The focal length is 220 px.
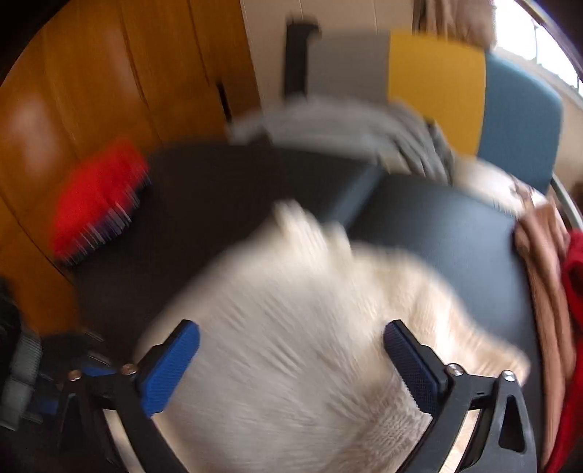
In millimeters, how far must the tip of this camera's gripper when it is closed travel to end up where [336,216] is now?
184

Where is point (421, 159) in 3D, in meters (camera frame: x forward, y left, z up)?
(0.545, -0.390, 0.286)

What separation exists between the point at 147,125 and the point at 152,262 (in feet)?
3.102

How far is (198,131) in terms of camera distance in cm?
99.9

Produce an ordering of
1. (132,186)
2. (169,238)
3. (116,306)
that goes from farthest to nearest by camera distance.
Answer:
(132,186) → (169,238) → (116,306)

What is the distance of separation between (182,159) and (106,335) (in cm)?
46.8

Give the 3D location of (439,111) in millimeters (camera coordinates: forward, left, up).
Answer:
(548, -533, 519)

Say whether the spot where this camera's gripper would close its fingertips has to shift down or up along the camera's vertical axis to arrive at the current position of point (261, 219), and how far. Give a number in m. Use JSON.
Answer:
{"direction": "up", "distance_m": 0.084}

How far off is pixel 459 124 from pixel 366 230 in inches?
28.48

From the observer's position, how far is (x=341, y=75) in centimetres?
69.2

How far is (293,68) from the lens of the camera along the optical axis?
0.818 metres

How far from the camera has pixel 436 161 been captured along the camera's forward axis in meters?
0.551

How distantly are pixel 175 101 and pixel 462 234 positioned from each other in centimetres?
124.5

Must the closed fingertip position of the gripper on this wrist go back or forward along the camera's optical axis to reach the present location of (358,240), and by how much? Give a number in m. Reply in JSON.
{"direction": "forward", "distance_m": 0.121}

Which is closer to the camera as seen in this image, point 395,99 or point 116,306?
point 116,306

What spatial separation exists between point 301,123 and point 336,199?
0.530 metres

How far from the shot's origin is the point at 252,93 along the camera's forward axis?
3.844 feet

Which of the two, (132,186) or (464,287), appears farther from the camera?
(132,186)

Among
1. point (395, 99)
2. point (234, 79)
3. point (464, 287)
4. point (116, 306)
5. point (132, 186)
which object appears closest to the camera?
point (464, 287)

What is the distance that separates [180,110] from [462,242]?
4.077 ft

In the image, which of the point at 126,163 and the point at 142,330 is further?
the point at 126,163

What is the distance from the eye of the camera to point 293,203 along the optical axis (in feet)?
1.007

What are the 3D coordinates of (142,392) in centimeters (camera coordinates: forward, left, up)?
(5.6, 5.3, -4.9)

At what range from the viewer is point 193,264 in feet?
0.845

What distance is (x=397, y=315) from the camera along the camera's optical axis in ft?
0.438

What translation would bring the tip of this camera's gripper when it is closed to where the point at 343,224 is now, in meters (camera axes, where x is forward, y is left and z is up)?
(0.141, -0.063, 0.075)

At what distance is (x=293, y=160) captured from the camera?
15.51 inches
